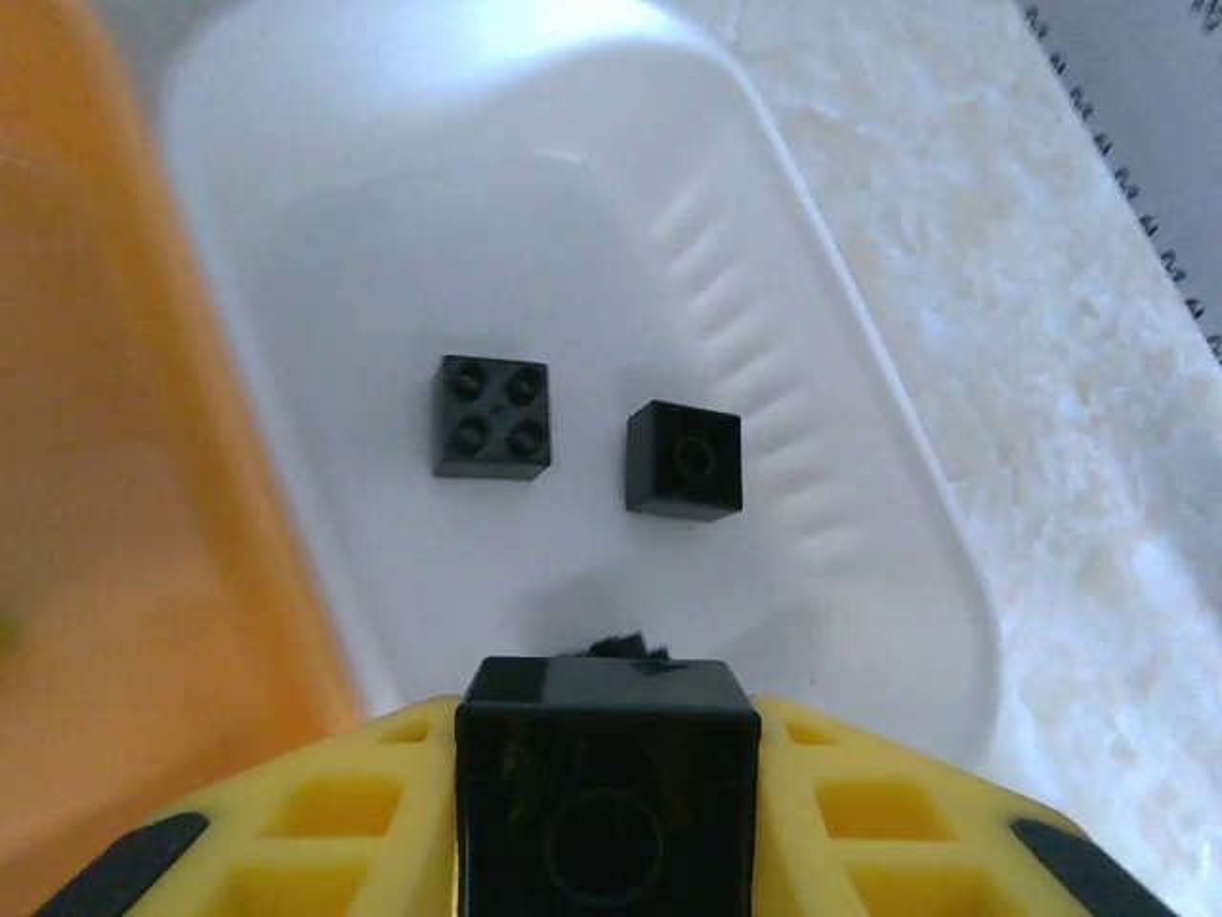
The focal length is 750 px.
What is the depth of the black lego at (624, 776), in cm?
7.0
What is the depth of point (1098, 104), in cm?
46.8
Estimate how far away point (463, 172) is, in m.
0.249
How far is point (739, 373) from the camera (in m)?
0.260
